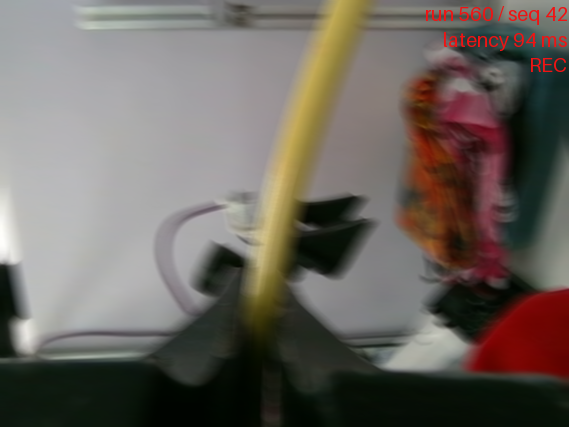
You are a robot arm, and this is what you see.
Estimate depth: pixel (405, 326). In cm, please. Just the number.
105.3
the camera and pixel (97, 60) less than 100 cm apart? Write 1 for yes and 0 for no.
1
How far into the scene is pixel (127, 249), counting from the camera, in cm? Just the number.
89.9
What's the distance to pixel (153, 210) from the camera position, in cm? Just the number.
87.5
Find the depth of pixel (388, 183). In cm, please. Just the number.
91.6
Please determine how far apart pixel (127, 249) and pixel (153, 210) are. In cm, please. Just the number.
10.4
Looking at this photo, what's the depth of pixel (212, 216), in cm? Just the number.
89.9
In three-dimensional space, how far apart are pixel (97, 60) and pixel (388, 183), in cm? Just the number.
60.8
